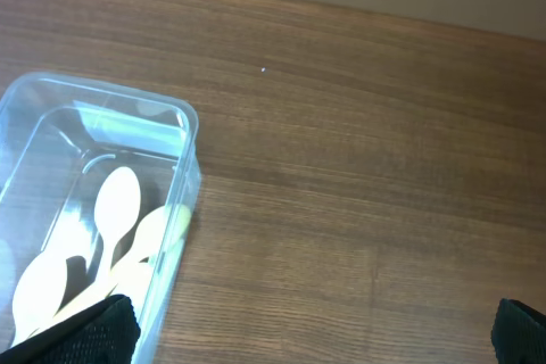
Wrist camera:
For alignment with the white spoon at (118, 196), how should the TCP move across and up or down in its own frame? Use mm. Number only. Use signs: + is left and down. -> +169, +73
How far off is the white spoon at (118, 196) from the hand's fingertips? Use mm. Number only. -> 277
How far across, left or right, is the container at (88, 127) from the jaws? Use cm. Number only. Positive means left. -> +19.5
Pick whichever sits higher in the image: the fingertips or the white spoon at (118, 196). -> the white spoon at (118, 196)
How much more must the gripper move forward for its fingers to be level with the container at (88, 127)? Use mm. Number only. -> 231
